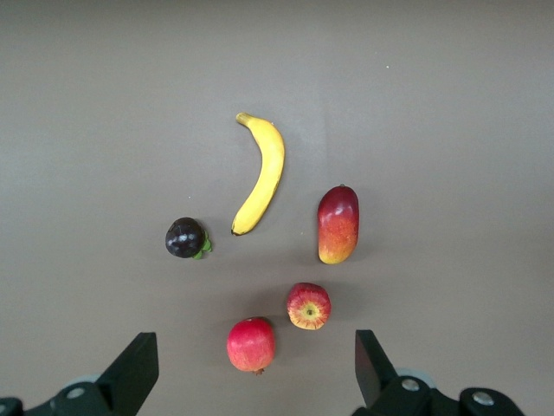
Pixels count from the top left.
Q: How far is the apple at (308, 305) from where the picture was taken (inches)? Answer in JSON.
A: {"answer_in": 19.6}
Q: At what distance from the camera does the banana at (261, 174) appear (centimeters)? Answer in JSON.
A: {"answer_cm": 50.9}
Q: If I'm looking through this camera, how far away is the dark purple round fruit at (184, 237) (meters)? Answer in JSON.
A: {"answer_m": 0.496}
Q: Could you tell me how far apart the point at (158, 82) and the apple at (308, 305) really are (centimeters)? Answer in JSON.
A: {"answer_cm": 41.8}
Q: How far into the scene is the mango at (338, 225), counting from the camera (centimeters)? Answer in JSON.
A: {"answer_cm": 49.5}
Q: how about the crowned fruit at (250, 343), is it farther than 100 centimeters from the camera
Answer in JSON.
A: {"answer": false}
